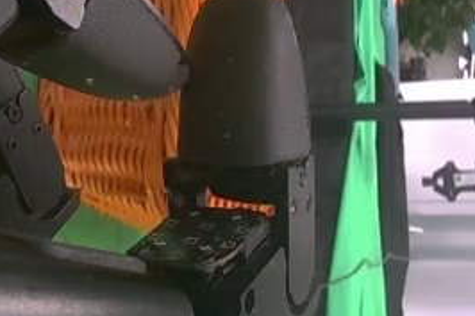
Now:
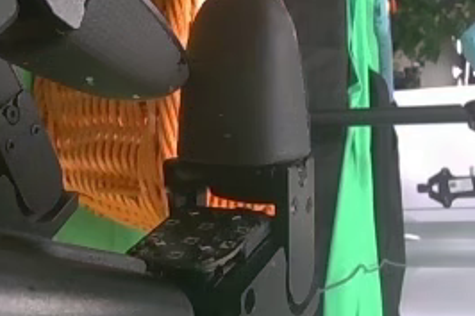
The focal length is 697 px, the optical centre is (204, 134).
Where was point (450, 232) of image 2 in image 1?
[455, 226]
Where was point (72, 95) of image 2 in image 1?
[78, 96]
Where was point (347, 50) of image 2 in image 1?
[353, 44]
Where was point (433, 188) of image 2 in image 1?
[437, 181]
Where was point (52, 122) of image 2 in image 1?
[59, 123]
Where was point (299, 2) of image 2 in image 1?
out of view
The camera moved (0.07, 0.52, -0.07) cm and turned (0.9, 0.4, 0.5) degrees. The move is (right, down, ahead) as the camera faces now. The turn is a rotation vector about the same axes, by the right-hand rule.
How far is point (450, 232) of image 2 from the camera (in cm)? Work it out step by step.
In image 1: (455, 226)
Lens distortion: small
With the camera's turn undone = (455, 226) rotated by (-0.9, -0.4, -0.5) degrees = (451, 235)
Disparity in y = 235 - 232 = 3 px, too small to triangulate
Estimated depth ≈ 157.9 cm
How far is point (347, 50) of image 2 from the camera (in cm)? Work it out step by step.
In image 1: (353, 44)
Lens distortion: small
With the camera's turn undone = (353, 44) rotated by (-0.9, -0.4, -0.5) degrees = (347, 54)
Disparity in y = 54 - 50 = 4 px, too small to triangulate
Estimated depth ≈ 98.6 cm
